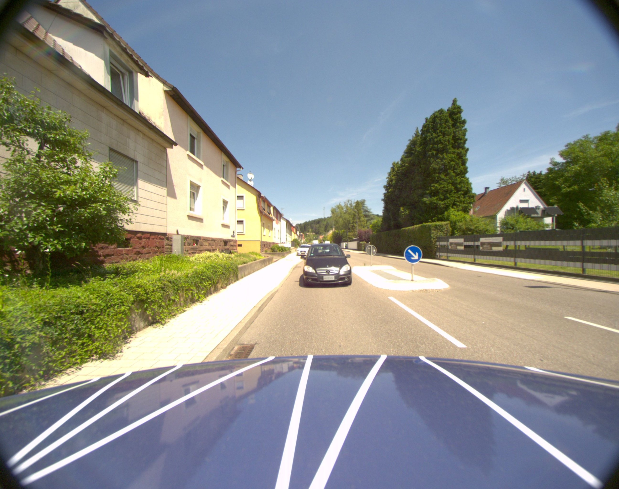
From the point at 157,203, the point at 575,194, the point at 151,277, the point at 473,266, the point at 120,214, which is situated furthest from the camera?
the point at 575,194

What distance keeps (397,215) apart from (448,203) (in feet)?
22.1

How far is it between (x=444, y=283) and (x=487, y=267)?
18.1 feet

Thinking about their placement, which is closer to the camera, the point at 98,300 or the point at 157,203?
the point at 98,300

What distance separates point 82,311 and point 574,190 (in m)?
46.7

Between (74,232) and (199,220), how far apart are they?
7.58 metres

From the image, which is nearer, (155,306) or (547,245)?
(155,306)

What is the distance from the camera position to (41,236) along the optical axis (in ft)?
11.4

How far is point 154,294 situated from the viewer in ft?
12.4

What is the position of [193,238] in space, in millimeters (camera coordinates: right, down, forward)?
(-5756, -430, 10703)

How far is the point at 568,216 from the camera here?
97.2ft

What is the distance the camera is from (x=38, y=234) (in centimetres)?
342

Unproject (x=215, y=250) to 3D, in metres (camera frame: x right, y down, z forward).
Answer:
(-5.70, 0.24, 13.02)

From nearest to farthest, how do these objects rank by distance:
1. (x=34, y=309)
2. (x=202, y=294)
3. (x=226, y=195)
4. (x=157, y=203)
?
(x=34, y=309)
(x=202, y=294)
(x=157, y=203)
(x=226, y=195)

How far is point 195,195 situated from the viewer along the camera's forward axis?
11184 mm

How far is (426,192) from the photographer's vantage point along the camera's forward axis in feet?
66.4

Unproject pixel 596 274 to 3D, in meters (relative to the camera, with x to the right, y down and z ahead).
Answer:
(10.66, 1.04, 8.11)

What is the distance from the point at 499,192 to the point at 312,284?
37054 millimetres

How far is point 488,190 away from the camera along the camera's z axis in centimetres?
3380

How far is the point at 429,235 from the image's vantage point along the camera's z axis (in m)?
17.1

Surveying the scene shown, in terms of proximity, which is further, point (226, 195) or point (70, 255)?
point (226, 195)

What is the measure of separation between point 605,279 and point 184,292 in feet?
42.8

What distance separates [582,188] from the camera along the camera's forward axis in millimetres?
28477
